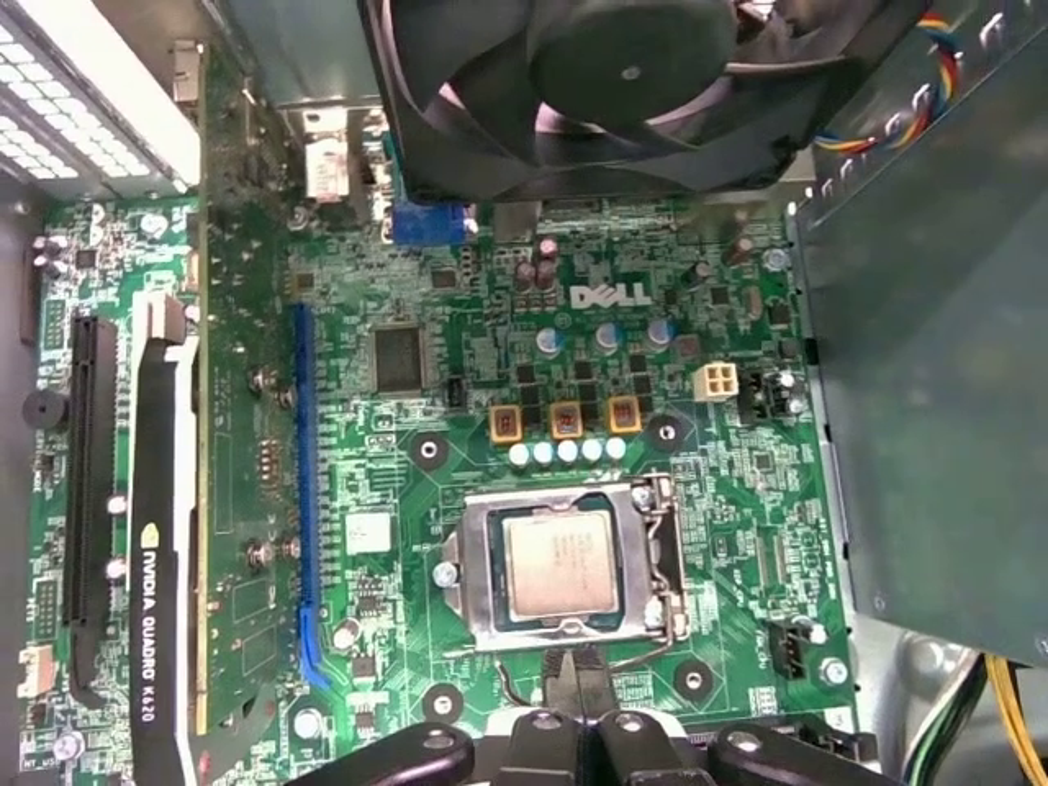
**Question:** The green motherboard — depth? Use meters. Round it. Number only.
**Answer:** 0.20

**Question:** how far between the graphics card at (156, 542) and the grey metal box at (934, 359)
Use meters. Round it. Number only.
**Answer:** 0.19

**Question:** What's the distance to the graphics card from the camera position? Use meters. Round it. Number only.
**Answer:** 0.13

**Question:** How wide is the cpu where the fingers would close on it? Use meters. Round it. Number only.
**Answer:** 0.03

